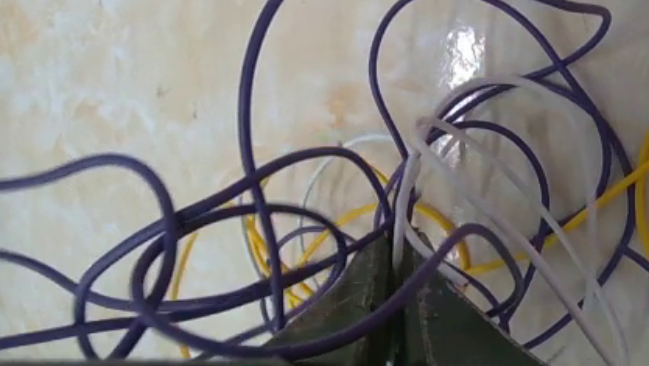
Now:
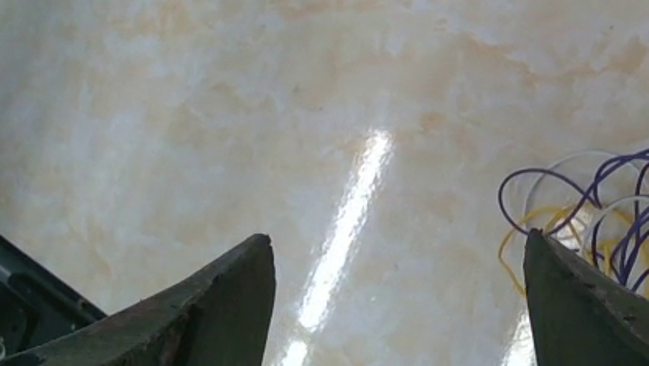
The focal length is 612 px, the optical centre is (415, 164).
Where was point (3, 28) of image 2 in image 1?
out of view
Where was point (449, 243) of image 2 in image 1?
hidden
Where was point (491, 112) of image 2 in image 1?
[433, 61]
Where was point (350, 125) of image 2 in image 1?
[237, 132]
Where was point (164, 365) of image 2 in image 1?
on the gripper
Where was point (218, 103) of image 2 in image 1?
[87, 133]
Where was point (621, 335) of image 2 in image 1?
on the gripper
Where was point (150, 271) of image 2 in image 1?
out of view
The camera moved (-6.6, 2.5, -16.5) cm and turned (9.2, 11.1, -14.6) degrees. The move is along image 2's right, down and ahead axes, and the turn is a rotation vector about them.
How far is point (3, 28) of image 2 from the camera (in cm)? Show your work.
In image 1: out of view, so can't triangulate
Estimated depth: about 51.9 cm
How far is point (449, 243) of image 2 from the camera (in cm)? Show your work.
In image 1: hidden, so can't triangulate
Estimated depth: about 33.6 cm
